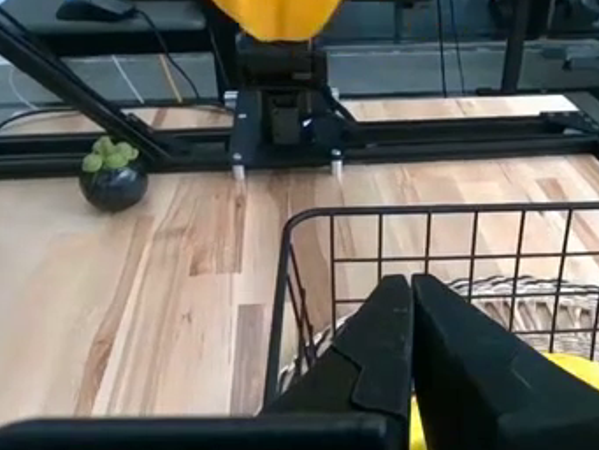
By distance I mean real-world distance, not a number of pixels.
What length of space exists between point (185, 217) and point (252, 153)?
4.23 inches

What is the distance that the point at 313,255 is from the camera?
506mm

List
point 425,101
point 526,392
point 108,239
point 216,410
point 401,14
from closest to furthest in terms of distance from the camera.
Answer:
point 526,392 → point 216,410 → point 108,239 → point 425,101 → point 401,14

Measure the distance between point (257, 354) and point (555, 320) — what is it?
8.52 inches

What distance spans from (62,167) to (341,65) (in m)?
2.77

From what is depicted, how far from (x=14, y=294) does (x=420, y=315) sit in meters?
0.47

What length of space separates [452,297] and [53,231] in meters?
0.53

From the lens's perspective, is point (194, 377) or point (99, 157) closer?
point (194, 377)

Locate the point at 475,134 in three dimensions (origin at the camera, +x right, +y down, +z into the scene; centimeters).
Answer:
(21.2, -10.9, 66.6)

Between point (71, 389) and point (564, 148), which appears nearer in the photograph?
point (71, 389)

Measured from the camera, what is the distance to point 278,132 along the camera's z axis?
0.63 m

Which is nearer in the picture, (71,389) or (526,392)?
(526,392)

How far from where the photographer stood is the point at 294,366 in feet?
1.31

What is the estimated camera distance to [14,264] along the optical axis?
1.695ft

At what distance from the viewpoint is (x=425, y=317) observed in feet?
0.28

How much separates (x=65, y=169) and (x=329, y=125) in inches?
11.33

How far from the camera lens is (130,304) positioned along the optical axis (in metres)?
0.47

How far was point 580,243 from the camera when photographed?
499 millimetres

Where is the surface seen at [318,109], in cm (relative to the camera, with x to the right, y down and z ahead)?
(2.4, -13.5, 66.6)

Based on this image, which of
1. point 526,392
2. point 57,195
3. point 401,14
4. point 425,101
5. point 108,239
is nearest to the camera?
point 526,392

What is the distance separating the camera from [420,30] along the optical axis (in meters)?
3.40

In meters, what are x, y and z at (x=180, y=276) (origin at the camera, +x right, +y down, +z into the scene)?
(-0.097, 0.042, 0.492)

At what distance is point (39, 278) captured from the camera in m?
0.50
